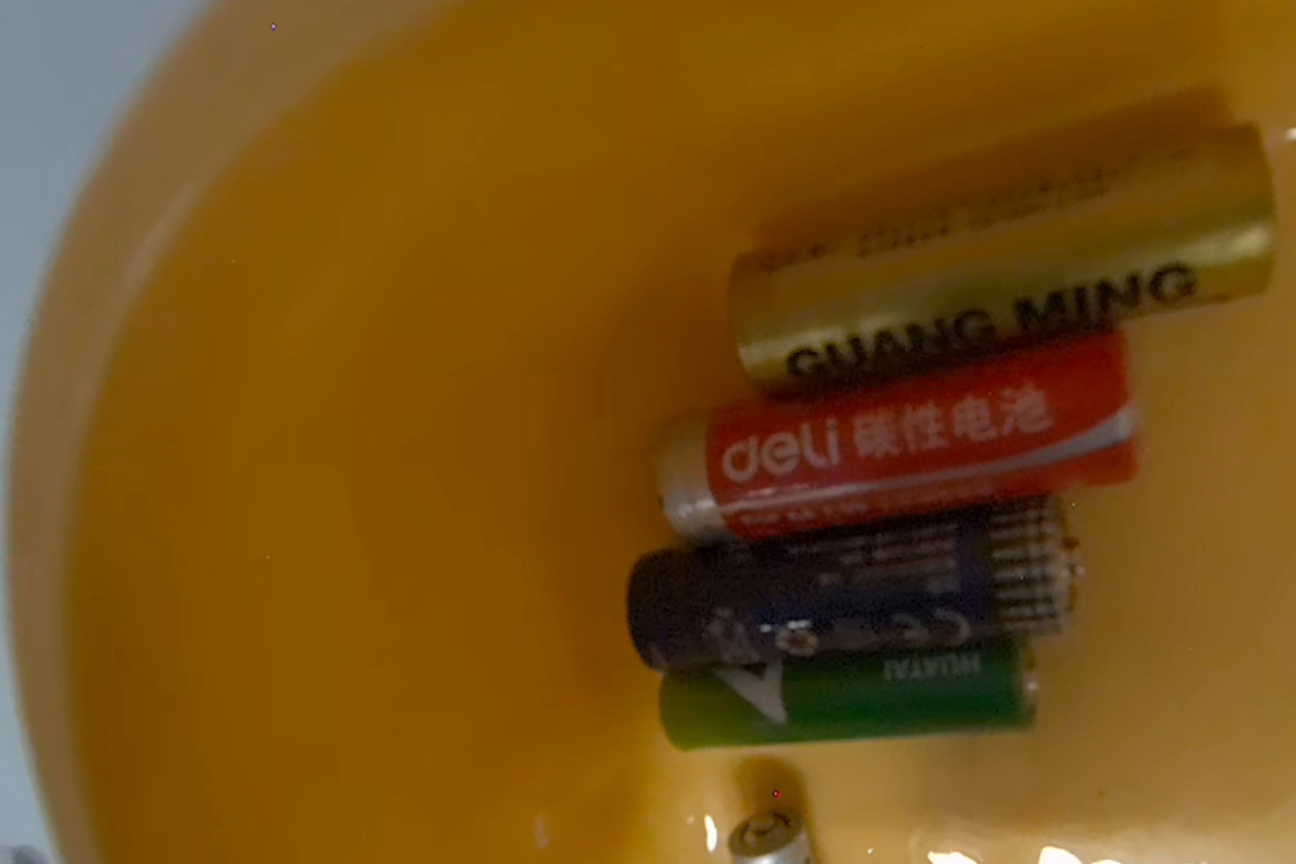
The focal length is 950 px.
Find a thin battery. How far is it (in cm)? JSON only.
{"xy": [835, 699], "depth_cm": 10.3}
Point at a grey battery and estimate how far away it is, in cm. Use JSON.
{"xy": [768, 846], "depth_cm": 11.9}
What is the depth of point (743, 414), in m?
0.10
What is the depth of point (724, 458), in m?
0.10
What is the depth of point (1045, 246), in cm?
8.4
